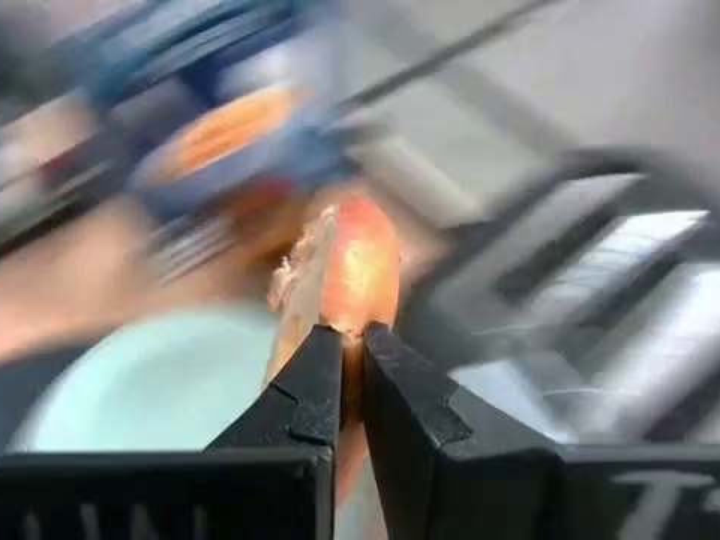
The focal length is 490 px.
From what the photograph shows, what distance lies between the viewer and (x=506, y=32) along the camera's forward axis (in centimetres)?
205.6

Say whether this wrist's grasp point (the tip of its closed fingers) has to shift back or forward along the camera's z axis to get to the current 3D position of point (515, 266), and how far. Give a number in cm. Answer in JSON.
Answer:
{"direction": "forward", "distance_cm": 19.2}

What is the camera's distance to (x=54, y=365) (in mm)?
406

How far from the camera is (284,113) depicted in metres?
0.408

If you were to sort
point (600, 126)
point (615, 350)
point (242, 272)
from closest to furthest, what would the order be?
point (615, 350), point (242, 272), point (600, 126)

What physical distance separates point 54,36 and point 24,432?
30.8 cm

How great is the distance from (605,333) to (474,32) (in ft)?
6.781

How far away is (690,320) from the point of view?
0.940 feet

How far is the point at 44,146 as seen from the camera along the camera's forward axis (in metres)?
0.514

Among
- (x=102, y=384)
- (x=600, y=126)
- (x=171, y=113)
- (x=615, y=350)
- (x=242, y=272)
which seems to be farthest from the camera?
(x=600, y=126)

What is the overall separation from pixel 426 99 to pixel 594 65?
0.687 m

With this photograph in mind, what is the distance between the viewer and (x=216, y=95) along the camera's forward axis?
1.143 feet

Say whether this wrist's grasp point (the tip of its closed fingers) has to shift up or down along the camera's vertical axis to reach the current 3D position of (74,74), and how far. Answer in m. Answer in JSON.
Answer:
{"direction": "up", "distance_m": 0.129}

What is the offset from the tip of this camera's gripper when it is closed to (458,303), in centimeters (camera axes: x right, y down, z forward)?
(5.5, 0.1, 17.3)

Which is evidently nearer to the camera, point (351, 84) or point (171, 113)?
point (171, 113)

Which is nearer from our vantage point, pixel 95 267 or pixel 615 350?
pixel 615 350

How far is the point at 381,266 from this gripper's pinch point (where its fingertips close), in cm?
2.1

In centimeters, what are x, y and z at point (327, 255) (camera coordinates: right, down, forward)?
(-0.8, -0.3, 11.3)

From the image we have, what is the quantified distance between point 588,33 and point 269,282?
2.127 meters

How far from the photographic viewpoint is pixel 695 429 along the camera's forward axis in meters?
0.259

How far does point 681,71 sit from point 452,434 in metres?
2.371

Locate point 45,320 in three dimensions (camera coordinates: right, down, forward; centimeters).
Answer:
(-29.3, 4.7, 42.8)

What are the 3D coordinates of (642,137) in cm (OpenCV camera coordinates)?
(96.7, -45.7, 177.1)

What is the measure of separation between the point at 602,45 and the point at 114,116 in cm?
220.1

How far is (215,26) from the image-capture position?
31.2cm

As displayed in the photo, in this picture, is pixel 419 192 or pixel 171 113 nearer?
pixel 171 113

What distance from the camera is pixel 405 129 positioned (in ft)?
5.773
